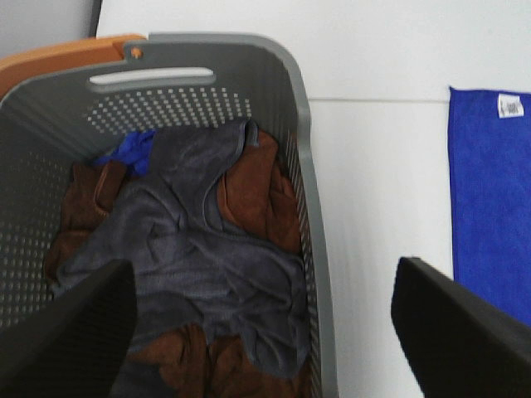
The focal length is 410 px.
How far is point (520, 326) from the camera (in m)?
0.082
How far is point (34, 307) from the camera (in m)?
0.373
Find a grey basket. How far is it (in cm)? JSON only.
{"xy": [60, 118], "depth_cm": 40.8}
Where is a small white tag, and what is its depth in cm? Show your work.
Pixel: (509, 105)
Edges: (498, 106), (522, 106)
Span in pixels = 522 - 498 = 24 px
Real span: about 2.9 cm
Depth = focal length * real span / span in pixels = 410 * 2.9 / 24 = 49.5 cm
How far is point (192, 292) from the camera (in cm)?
40.9
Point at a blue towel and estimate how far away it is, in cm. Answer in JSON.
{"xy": [489, 144], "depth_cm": 49.3}
